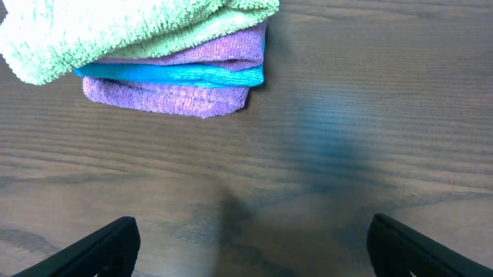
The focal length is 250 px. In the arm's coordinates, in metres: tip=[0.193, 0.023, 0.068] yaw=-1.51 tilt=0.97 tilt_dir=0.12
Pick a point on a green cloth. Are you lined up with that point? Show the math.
Green cloth: at (60, 33)
Where the gripper would land if lowered vertically: (256, 248)
Offset right in the picture ≈ -0.104 m
Offset up in the picture ≈ 0.100 m
Picture right, in the arm's axes = (cos(yaw), sin(yaw)) = (cos(-1.51), sin(-1.51)) = (0.061, -0.998)
Picture up, in the arm's axes = (-sin(yaw), cos(yaw)) = (0.998, 0.061)
Move = offset right × picture right + offset up × picture up = -0.104 × (0.061, -0.998) + 0.100 × (0.998, 0.061) = (0.093, 0.110) m
New position = tip + move = (0.193, 0.023) + (0.093, 0.110) = (0.286, 0.133) m
Length of the move = √(0.093² + 0.110²) = 0.144 m
Lined up (within 0.02 m)? 0.144 ≥ 0.02, so no
